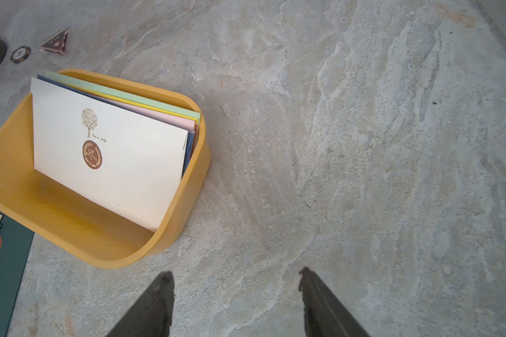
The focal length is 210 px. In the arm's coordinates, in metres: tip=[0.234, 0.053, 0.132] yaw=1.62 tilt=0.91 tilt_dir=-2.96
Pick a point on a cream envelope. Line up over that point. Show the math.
Cream envelope: pixel (110, 152)
Spot straight below the gripper: (257, 271)
Offset right in the image ≈ -0.147 m
Offset up in the image ≈ 0.104 m
Image right, in the arm's axes = (cos(yaw), sin(yaw)) = (cos(1.62), sin(1.62)) = (-0.049, 0.999)
Image up, in the arm's axes = (-sin(yaw), cos(yaw)) = (-0.999, -0.049)
Move = offset right × image right + offset up × image up = -0.147 × (-0.049, 0.999) + 0.104 × (-0.999, -0.049) = (-0.097, -0.152) m
New position = tip + move = (0.234, 0.053) + (-0.097, -0.152) = (0.137, -0.099) m
Length of the move = √((-0.097)² + (-0.152)²) = 0.180 m
Lined up already (within 0.02 m)? 0.180 ≥ 0.02, so no
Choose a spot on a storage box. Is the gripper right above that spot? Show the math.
Storage box: pixel (79, 225)
Spot straight below the gripper: (257, 271)
Offset right in the image ≈ -0.200 m
Offset up in the image ≈ 0.041 m
Image right, in the arm's axes = (cos(yaw), sin(yaw)) = (cos(1.62), sin(1.62)) = (-0.049, 0.999)
Image up, in the arm's axes = (-sin(yaw), cos(yaw)) = (-0.999, -0.049)
Move = offset right × image right + offset up × image up = -0.200 × (-0.049, 0.999) + 0.041 × (-0.999, -0.049) = (-0.031, -0.202) m
New position = tip + move = (0.234, 0.053) + (-0.031, -0.202) = (0.203, -0.149) m
Length of the move = √((-0.031)² + (-0.202)²) = 0.204 m
Lined up (within 0.02 m)? 0.204 ≥ 0.02, so no
